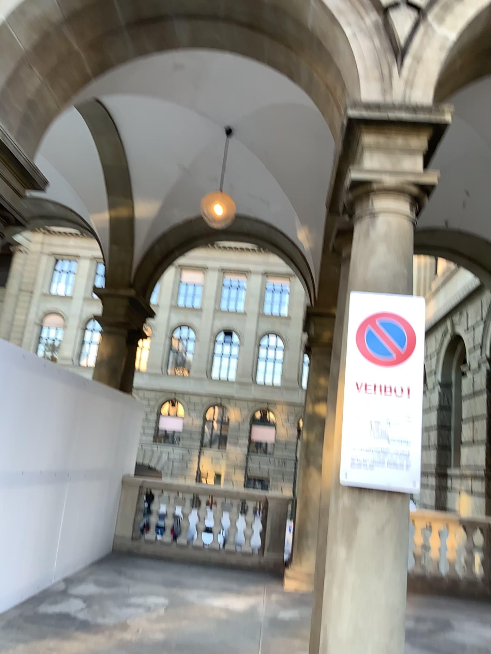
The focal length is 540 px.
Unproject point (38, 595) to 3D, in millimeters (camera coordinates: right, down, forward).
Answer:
(-1828, 2442, 4828)

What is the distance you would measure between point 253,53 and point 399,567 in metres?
3.84

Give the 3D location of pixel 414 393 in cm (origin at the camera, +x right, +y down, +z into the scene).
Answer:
(89, 38, 285)

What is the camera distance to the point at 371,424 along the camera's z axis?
281 centimetres

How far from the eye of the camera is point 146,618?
186 inches

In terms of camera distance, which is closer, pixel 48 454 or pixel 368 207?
pixel 368 207

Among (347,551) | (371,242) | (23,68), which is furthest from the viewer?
(23,68)

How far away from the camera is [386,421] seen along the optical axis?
280 centimetres

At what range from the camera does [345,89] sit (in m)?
3.76

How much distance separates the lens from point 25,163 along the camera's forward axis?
13.8 ft

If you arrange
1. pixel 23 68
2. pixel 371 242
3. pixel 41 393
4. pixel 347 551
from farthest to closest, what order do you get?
pixel 41 393, pixel 23 68, pixel 371 242, pixel 347 551

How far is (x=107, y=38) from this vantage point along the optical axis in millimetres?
4422

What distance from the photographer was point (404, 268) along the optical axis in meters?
3.12

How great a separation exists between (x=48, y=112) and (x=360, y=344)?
3.26 m

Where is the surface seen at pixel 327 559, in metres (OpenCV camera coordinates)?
(0.43, 1.23, 2.80)

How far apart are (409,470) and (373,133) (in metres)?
1.98

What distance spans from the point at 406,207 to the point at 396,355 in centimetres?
91

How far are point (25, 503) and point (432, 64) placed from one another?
4532 mm

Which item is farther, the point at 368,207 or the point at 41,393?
the point at 41,393

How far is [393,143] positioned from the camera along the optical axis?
3238mm

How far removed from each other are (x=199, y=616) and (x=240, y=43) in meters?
4.95

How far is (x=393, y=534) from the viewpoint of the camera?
104 inches
